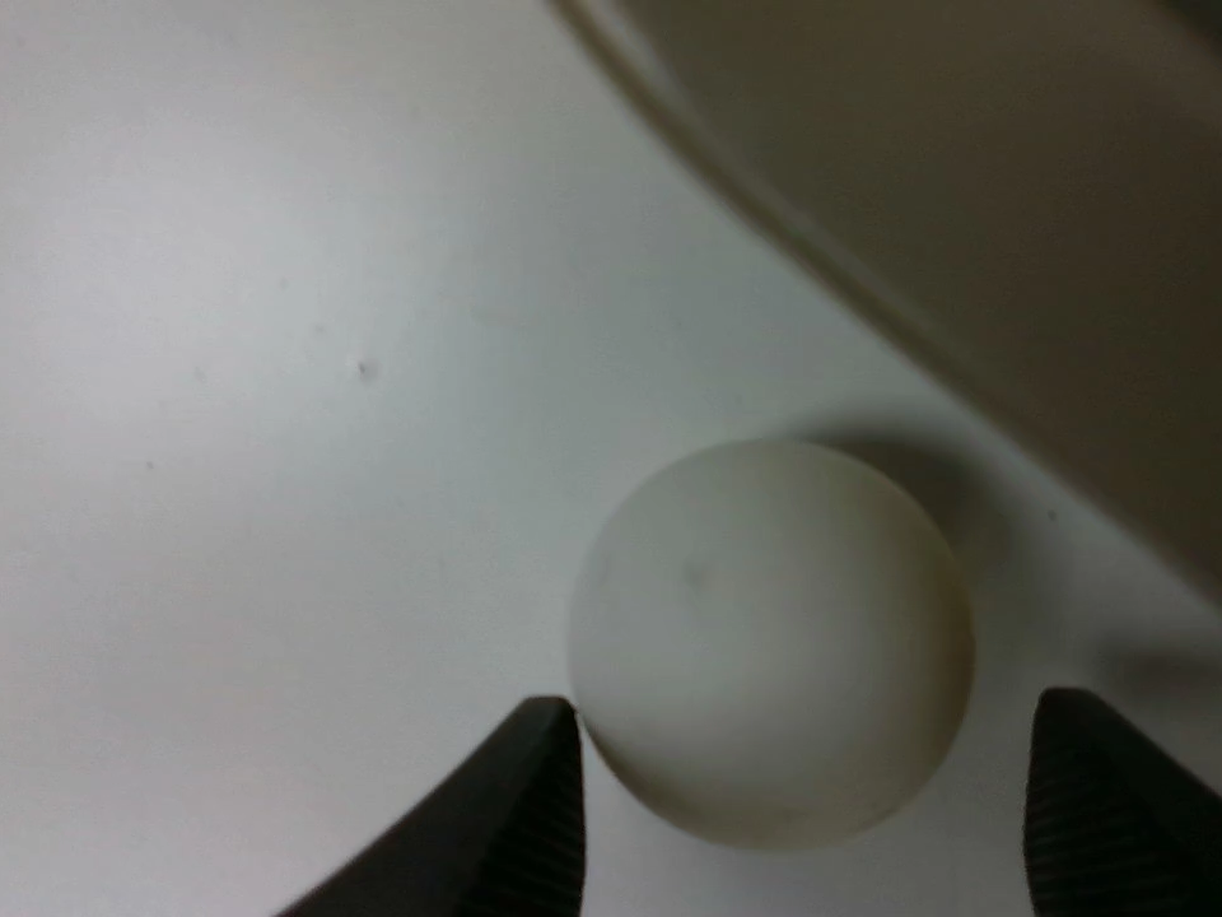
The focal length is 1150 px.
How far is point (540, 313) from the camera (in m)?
0.13
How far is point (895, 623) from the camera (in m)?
0.10
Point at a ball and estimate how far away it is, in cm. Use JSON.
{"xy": [773, 628], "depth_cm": 10.2}
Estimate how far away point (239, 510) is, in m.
0.13
